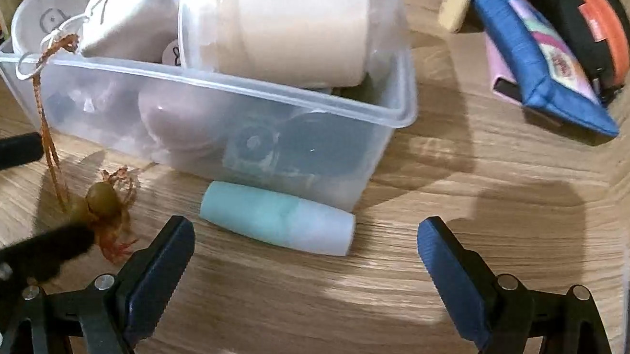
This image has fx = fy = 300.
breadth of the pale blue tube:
2.4 cm
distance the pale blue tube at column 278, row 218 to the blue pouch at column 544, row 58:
20.9 cm
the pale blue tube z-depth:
12.7 cm
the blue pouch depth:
15.5 cm
